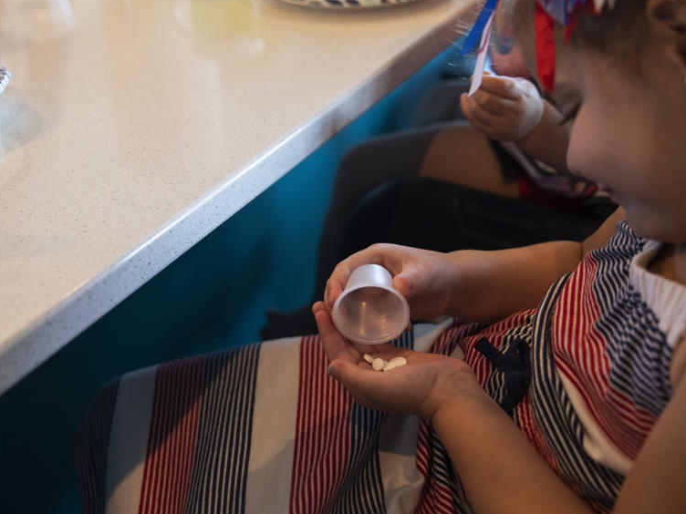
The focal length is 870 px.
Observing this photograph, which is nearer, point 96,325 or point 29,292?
point 29,292

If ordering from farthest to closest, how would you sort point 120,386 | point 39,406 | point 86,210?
point 39,406 → point 120,386 → point 86,210

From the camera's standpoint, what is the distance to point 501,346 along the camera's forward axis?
0.84m

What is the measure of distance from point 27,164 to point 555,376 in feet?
1.65

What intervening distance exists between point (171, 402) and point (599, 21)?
1.73 ft

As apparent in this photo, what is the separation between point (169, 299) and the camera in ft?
4.18

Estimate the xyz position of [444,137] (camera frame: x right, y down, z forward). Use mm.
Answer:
(152, -181, 1316)

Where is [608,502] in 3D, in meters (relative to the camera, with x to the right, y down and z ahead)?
(0.20, 0.19, 0.69)

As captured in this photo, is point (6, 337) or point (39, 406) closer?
point (6, 337)

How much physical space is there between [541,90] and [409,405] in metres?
0.28

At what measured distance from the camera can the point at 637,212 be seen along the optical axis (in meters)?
0.63

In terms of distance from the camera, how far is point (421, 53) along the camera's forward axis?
3.52 feet

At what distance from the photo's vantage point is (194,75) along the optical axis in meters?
0.96

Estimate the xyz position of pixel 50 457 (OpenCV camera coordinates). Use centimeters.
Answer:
(-39, 27, 113)

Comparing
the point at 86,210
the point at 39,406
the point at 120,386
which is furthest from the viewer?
the point at 39,406

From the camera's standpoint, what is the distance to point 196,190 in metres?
0.73

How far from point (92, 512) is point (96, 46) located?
1.84ft

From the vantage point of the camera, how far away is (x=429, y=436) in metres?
0.79

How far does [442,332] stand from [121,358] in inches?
20.4

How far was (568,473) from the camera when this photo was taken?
72cm

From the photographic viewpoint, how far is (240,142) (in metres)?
0.81

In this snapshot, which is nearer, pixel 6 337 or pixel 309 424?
pixel 6 337

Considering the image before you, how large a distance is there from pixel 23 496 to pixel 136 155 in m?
0.55
